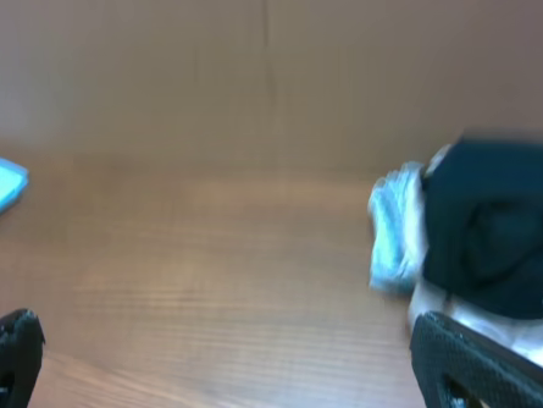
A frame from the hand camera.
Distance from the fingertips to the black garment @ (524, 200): 395 mm.
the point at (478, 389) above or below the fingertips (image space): Below.
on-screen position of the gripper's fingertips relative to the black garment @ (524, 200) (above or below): Below.
